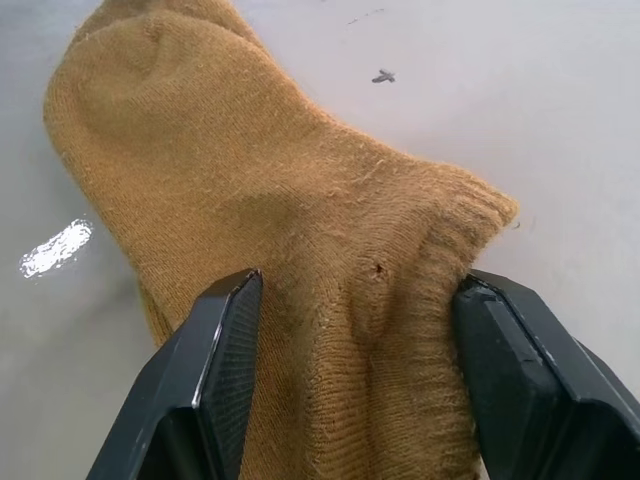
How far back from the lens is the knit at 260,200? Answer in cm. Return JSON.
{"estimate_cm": 11.2}

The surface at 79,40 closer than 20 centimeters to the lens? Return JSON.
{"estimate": true}

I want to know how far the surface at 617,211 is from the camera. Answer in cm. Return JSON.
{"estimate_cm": 12.1}

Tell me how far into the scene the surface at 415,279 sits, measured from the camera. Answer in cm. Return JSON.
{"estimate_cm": 8.6}

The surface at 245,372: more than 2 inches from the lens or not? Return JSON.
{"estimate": true}

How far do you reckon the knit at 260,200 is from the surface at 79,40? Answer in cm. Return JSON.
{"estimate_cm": 10.3}

